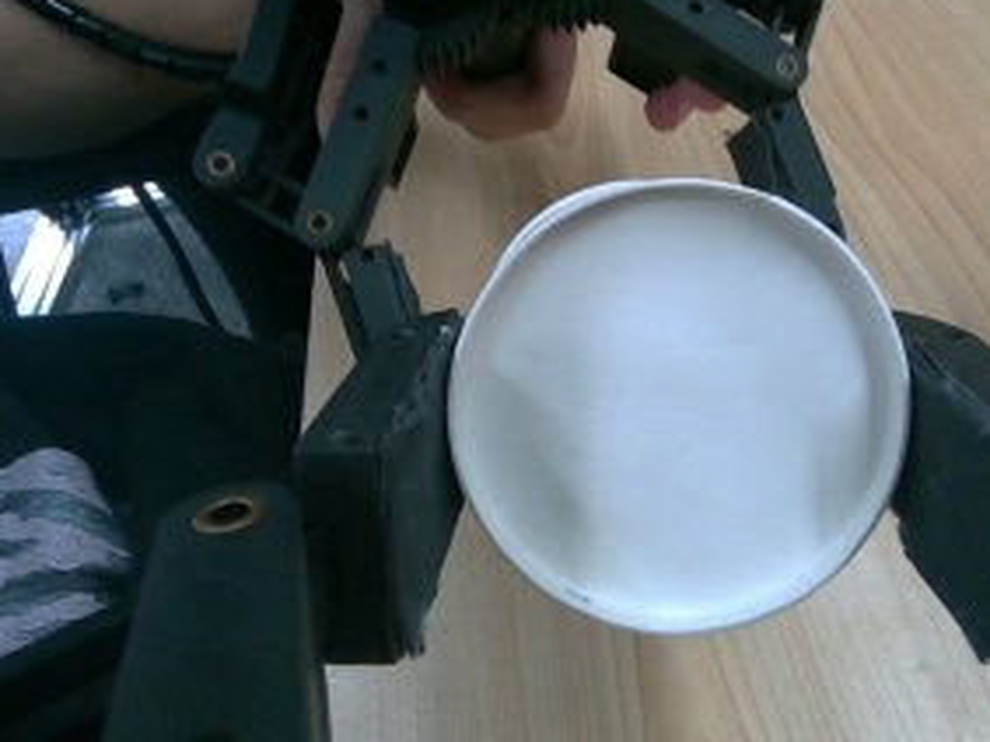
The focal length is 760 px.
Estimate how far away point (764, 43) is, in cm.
16.0
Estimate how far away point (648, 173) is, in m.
0.293
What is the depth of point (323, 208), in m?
0.149
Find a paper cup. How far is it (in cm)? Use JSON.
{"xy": [680, 386], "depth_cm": 8.9}
